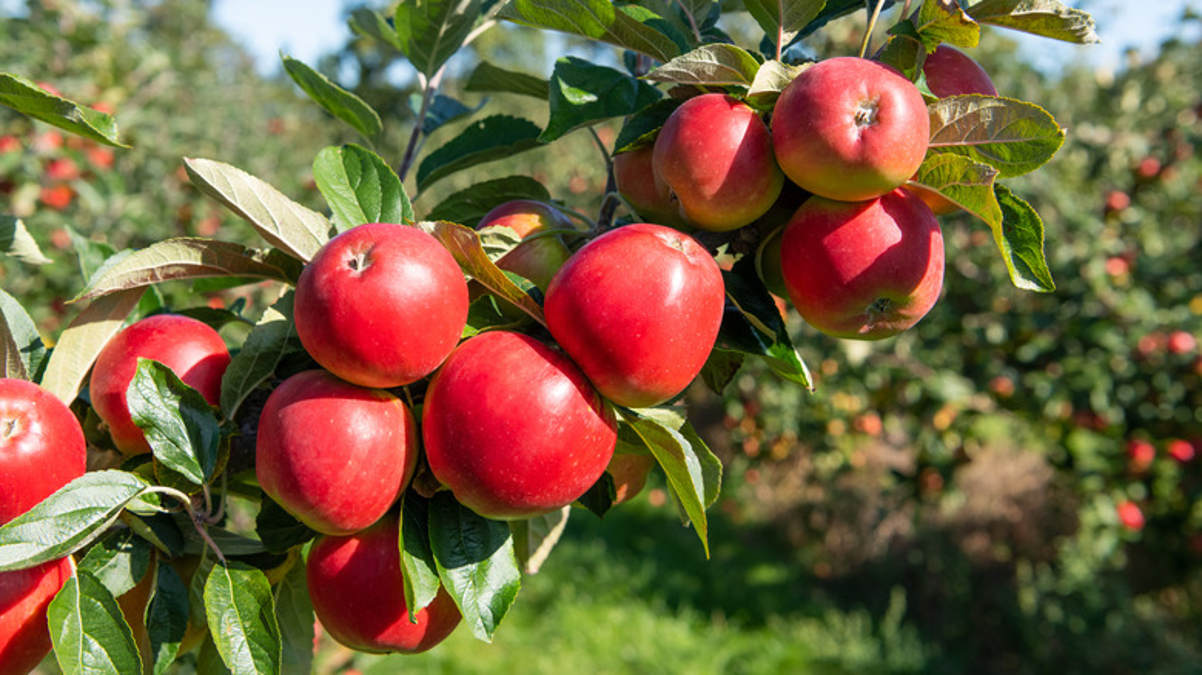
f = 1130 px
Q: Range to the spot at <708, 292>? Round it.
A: Around 17 in.
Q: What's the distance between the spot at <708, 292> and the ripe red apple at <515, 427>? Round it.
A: Around 3 in.
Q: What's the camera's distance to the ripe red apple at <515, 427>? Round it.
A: Around 16 in.
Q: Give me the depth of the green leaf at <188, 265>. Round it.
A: Around 18 in.
